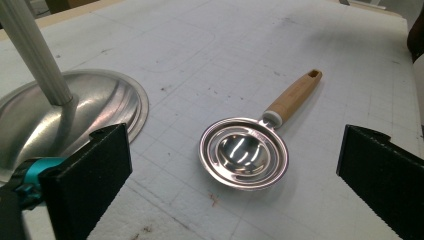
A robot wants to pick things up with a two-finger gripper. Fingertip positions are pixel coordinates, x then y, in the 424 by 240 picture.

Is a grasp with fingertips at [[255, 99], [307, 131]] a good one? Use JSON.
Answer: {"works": true}

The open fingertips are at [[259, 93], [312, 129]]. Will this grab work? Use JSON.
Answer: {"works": true}

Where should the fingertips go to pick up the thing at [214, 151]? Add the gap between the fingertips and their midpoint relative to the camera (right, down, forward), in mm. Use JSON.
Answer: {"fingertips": [[261, 102], [298, 130]], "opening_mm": 48, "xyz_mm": [67, -4, 219]}

